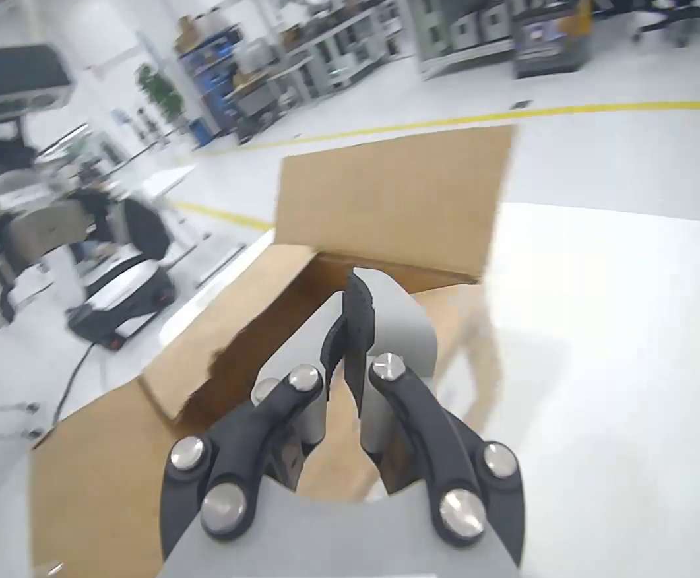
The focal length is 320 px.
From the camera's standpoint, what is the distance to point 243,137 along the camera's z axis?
4.949 meters

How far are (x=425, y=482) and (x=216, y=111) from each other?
20.526ft

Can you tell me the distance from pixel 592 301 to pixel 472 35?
136.98 inches

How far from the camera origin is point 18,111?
18.7 centimetres

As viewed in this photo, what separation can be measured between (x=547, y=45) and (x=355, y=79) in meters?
3.223

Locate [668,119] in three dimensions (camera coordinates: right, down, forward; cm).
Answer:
(159.9, -85.6, 142.6)

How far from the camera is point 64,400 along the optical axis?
71.76 inches

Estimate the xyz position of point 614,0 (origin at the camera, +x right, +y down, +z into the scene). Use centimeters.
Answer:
(241.1, -263.3, 253.3)

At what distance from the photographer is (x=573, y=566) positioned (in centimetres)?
22.2

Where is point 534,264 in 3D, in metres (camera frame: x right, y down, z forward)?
(0.255, -0.035, 0.432)

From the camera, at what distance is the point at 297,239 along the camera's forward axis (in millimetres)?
417

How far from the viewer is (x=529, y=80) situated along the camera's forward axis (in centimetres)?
233.3

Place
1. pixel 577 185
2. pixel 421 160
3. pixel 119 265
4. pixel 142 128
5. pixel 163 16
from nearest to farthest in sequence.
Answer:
pixel 421 160 < pixel 577 185 < pixel 119 265 < pixel 163 16 < pixel 142 128

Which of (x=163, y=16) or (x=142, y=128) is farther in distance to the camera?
(x=142, y=128)

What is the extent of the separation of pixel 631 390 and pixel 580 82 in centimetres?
265.1

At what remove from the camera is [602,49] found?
2213mm

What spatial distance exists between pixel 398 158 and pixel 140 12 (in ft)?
21.364

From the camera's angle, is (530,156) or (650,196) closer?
(650,196)

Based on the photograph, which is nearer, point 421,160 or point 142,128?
point 421,160

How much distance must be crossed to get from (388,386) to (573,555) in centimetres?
29.0

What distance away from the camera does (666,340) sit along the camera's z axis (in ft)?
0.966

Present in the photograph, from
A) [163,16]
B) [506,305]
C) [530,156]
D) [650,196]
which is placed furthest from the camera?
[163,16]

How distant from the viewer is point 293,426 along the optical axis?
0.254 ft
